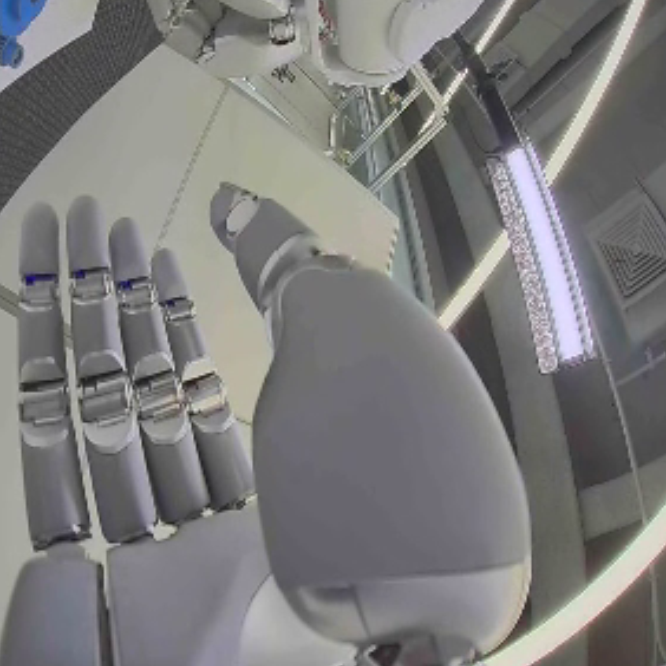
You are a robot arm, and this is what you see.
The image puts the spot at [527, 81] at a depth of 273.0 cm.
Along the camera's viewing axis, the spot at [154, 109] is 101.3 cm out.
The extra depth of the spot at [449, 230] over the spot at [223, 112] is 155.4 cm.
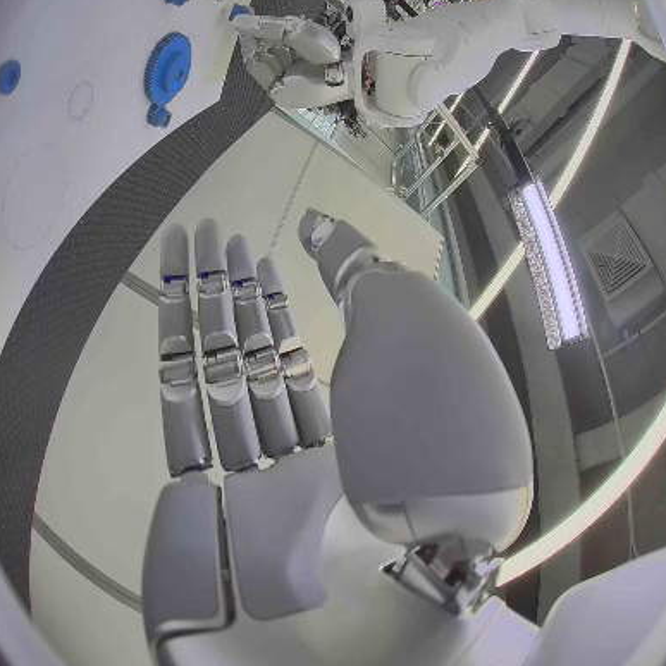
The image puts the spot at [221, 171] at a depth of 107.9 cm.
Along the camera's viewing axis, the spot at [246, 150] is 108.8 cm out.
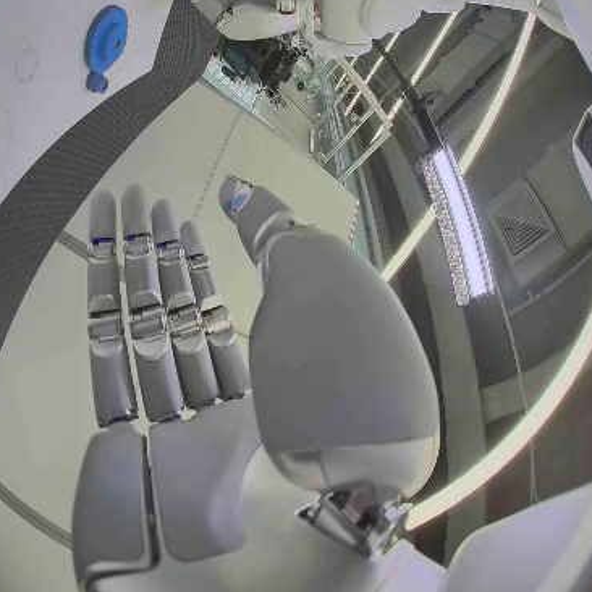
The image puts the spot at [236, 55] at a depth of 119.6 cm.
Along the camera's viewing axis, the spot at [413, 170] is 225.8 cm out.
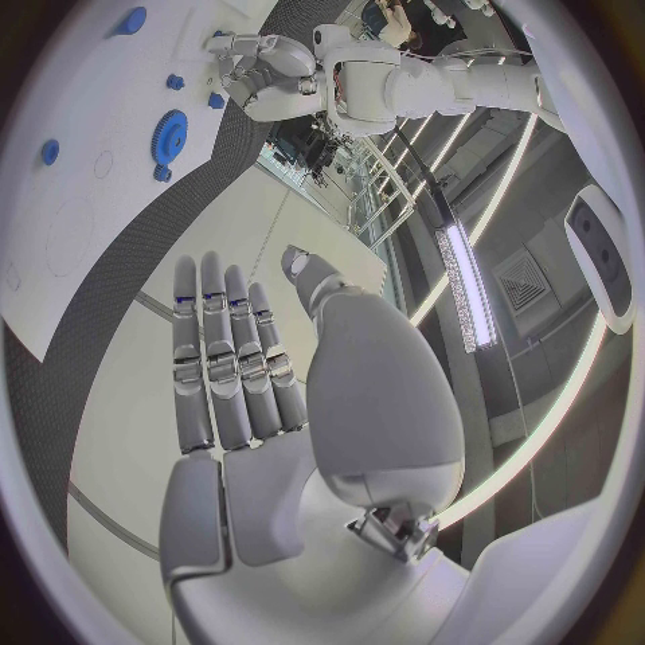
The image puts the spot at [239, 207] at a depth of 113.3 cm.
Along the camera's viewing axis, the spot at [289, 222] is 125.5 cm out.
